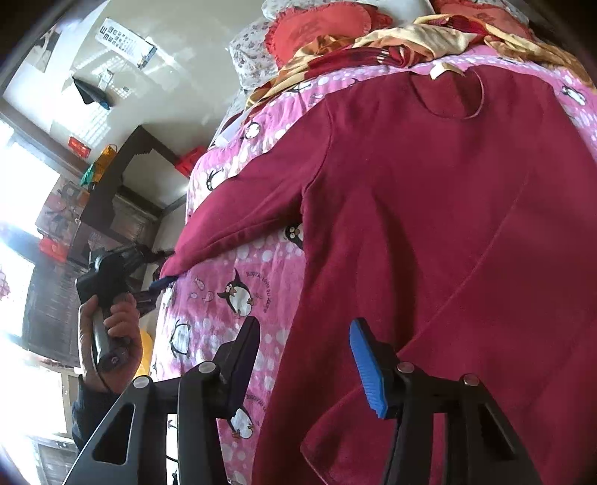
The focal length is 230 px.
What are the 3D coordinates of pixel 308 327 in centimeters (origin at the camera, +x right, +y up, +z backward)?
(0.7, -5.4, -19.0)

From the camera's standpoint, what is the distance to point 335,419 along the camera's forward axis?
141 millimetres

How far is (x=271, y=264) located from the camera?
251 mm

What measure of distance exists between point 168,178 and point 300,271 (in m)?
1.925

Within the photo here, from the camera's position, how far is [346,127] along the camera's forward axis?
0.232m

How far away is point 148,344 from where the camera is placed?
48.41 inches

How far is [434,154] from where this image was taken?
177 millimetres

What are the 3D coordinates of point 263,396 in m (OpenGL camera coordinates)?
(-0.036, -0.129, -0.198)

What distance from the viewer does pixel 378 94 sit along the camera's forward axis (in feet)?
0.677

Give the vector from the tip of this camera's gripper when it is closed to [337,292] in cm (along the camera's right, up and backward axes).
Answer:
(3.0, 1.3, -5.9)

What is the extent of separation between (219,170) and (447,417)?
43.7 cm

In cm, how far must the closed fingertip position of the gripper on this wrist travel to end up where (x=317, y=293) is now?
7.2

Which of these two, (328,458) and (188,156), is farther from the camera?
(188,156)

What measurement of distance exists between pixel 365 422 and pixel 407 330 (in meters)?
0.076

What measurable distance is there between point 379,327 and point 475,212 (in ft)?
0.417

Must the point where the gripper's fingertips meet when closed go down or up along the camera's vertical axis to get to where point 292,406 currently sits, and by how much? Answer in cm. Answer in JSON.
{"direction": "down", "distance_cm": 8.2}

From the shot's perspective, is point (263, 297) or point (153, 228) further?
point (153, 228)

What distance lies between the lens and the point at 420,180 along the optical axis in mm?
182

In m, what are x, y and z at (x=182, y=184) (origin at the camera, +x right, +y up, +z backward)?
(-1.000, 0.688, -1.691)

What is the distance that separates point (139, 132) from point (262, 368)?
5.728 feet

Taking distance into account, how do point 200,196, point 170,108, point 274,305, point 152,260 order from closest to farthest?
1. point 274,305
2. point 152,260
3. point 200,196
4. point 170,108

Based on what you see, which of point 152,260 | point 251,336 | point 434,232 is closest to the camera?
point 251,336

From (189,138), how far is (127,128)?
54.2 centimetres

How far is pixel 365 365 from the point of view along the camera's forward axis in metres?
0.091

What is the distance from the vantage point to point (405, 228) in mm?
179

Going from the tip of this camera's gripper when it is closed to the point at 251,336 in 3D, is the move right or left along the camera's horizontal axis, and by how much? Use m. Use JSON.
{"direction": "left", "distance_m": 0.024}

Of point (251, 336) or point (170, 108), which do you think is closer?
point (251, 336)
